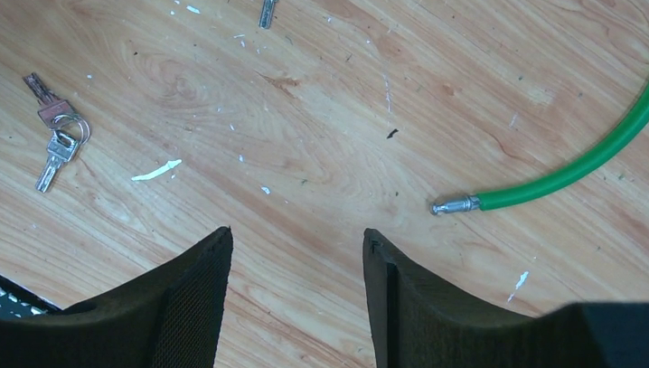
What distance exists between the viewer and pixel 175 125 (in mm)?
250

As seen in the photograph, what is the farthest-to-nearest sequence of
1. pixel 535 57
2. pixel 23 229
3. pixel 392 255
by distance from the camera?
pixel 535 57
pixel 23 229
pixel 392 255

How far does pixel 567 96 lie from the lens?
27.6 cm

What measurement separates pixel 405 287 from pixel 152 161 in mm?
210

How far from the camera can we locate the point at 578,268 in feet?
0.926

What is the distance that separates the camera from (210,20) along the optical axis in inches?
9.83

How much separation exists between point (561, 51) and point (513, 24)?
1.55 inches

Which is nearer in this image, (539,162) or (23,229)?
(23,229)

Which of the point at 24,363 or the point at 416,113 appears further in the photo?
the point at 416,113

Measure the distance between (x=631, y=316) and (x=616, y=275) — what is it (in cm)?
31.8

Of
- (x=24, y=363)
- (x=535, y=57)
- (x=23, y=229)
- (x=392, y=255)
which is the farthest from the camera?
(x=535, y=57)

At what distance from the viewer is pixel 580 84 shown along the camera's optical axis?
0.277m

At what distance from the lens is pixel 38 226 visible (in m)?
0.243

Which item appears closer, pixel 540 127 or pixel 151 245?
pixel 151 245

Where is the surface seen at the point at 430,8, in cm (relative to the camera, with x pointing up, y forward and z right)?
(11.8, 26.4, 7.2)

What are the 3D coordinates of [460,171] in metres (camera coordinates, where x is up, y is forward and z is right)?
(0.009, 0.270, 0.094)

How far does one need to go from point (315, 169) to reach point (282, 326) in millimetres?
109

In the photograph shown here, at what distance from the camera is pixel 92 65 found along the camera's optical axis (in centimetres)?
24.3

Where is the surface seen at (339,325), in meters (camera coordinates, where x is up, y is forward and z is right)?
(-0.097, 0.265, 0.010)

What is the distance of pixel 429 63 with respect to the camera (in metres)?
0.265

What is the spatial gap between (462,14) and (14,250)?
33.5 cm

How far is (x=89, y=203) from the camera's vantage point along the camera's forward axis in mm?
246

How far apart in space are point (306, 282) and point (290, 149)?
0.090 metres
